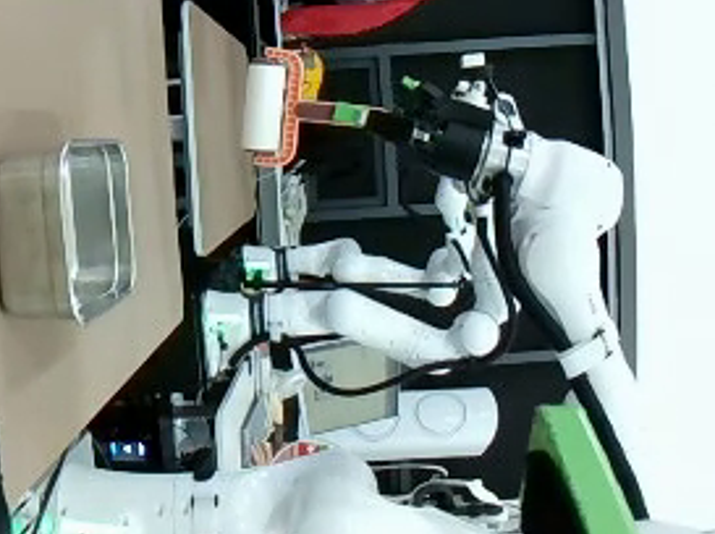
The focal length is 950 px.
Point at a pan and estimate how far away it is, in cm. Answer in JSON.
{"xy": [61, 226], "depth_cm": 60.0}
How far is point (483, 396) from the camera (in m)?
4.27
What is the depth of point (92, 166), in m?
0.71
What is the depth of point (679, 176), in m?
4.39
